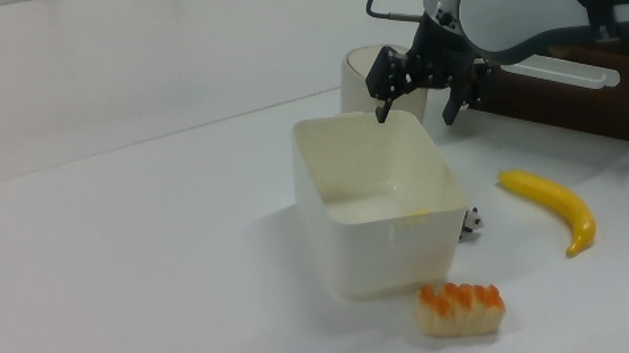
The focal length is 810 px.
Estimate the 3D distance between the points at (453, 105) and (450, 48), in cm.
13.2
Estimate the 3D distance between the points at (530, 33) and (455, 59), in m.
0.20
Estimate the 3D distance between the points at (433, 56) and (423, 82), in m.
0.05
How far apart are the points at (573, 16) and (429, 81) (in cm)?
28.8
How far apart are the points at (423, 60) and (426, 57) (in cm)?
1.9
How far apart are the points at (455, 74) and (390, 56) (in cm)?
8.8
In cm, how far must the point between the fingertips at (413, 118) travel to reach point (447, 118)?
4.4
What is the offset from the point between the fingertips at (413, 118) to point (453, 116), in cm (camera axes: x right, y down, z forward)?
4.9, -0.3, -0.1
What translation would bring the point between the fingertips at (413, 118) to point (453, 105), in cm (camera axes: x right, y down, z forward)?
4.9, -1.6, -0.6
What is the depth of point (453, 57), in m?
0.89
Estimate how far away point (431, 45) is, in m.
0.89
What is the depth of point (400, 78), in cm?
94.9
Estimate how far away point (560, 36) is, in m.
0.69
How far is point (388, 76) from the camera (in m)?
0.92
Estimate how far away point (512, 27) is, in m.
0.70
